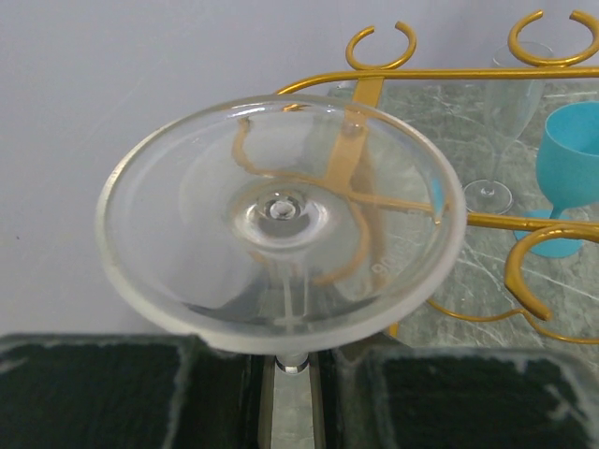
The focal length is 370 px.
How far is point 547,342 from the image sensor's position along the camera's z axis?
1.258ft

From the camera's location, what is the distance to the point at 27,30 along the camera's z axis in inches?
8.51

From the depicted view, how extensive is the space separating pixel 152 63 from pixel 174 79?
0.101 ft

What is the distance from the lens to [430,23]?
26.20 inches

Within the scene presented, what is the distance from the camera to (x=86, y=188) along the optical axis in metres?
0.270

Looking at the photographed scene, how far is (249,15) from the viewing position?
1.438 ft

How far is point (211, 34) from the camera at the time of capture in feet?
1.240

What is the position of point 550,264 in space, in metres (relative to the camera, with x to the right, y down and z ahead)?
(0.304, 0.045, 0.437)

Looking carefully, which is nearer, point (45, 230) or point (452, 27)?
point (45, 230)

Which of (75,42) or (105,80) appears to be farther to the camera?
(105,80)

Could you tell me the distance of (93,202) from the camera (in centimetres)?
27.7

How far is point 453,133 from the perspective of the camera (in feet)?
2.014

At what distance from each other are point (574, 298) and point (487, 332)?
0.346ft

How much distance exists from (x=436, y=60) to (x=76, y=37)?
2.178ft

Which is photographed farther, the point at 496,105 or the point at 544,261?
the point at 544,261

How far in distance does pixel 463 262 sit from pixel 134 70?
0.420 meters

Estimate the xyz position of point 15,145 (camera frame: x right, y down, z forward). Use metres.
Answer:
(-0.171, -0.049, 0.219)
